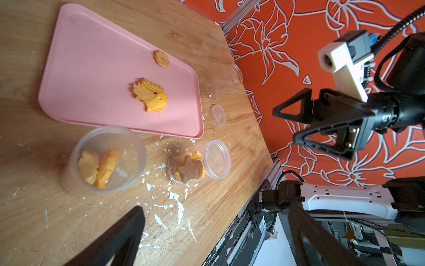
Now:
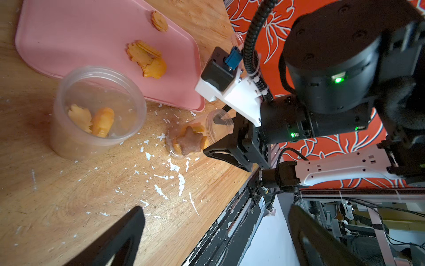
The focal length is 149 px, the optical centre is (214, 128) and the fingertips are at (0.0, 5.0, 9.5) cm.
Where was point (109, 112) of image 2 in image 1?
[114, 154]
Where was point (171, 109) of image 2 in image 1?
[171, 139]
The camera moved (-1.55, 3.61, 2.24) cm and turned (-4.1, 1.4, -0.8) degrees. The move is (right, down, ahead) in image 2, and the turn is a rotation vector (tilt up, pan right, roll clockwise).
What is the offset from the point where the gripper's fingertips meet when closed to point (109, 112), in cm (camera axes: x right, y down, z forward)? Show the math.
Match in image 1: (114, 154)
Lens distortion: small, but non-square pixels can throw off triangulation
Estimated depth ≈ 18.6 cm
Right of the camera = (x - centre x) * depth / focal length = (109 - 214) * 18.6 / 149 = -13.1 cm
Down from the camera = (y - centre y) * depth / focal length = (112 - 128) * 18.6 / 149 = -2.0 cm
Offset = (right, down, depth) - fingertips = (-13.1, -2.0, 18.6) - (0.0, 5.0, 9.5) = (-13.1, -7.0, 9.1) cm
Is that point where the fingertips would close? no
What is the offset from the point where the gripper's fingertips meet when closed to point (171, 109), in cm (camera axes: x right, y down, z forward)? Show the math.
Match in image 1: (171, 139)
Lens distortion: small, but non-square pixels can throw off triangulation
Estimated depth ≈ 32.8 cm
Right of the camera ≈ -9.5 cm
Down from the camera ≈ -4.0 cm
Offset = (right, down, depth) - fingertips = (-9.5, -4.0, 32.8) - (0.0, 5.0, 9.5) = (-9.5, -9.0, 23.3) cm
Is that point where the fingertips would close? no
